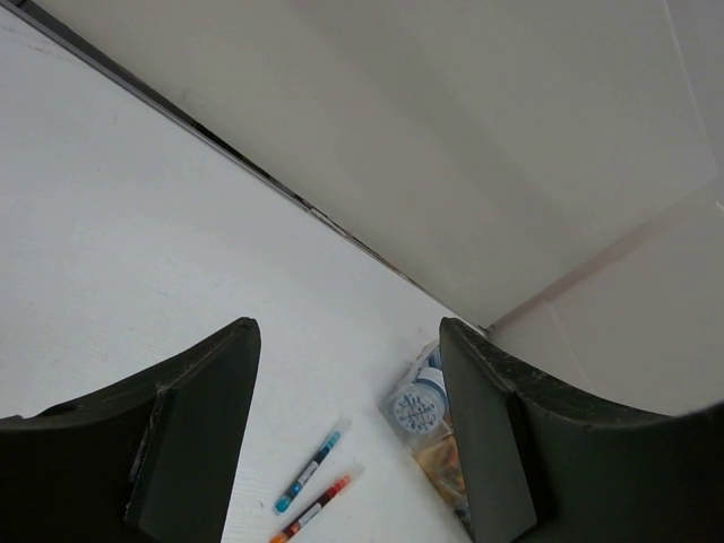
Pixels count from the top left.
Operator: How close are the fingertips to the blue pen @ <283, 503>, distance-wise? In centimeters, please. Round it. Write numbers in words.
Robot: Thirty centimetres
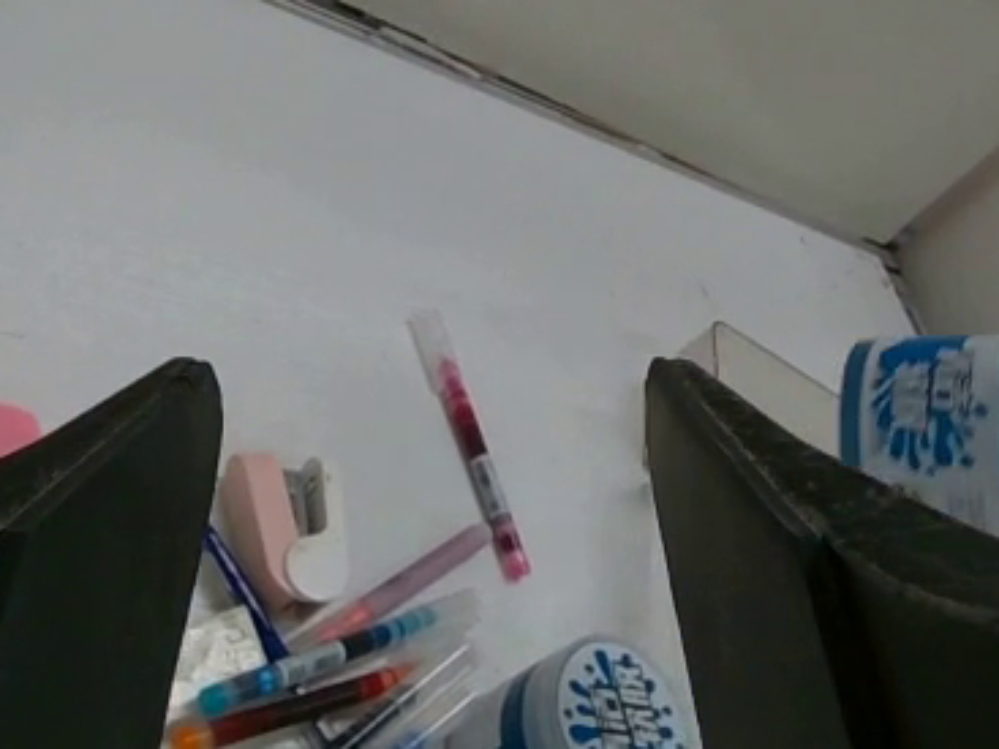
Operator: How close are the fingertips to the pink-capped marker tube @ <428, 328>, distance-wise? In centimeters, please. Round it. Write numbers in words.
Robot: Thirty-nine centimetres
